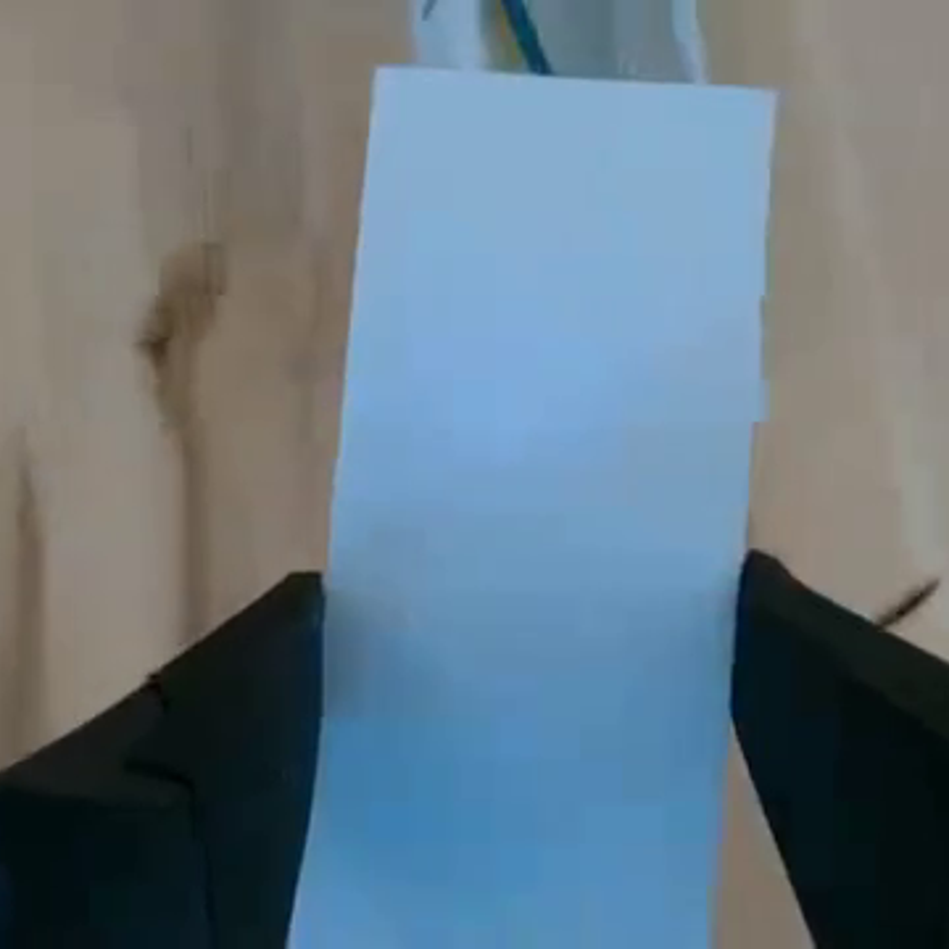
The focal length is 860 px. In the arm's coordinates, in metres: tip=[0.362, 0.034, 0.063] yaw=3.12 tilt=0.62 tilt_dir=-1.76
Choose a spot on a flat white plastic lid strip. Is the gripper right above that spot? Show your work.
Flat white plastic lid strip: pixel (546, 449)
Spot straight below the gripper: (532, 622)
Gap right in the picture ~ -0.002 m
Gap up in the picture ~ 0.017 m
Picture right, in the arm's axes = (cos(yaw), sin(yaw)) = (cos(3.12), sin(3.12)) = (-1.000, 0.022)
Picture up, in the arm's axes = (-sin(yaw), cos(yaw)) = (-0.022, -1.000)
Move = gap right * picture right + gap up * picture up = -0.002 * (-1.000, 0.022) + 0.017 * (-0.022, -1.000) = (0.002, -0.017) m
New position = tip + move = (0.362, 0.034) + (0.002, -0.017) = (0.364, 0.017) m
Length of the move = sqrt(0.002**2 + (-0.017)**2) = 0.017 m
Lined up (within 0.02 m)? 0.017 < 0.02, so yes
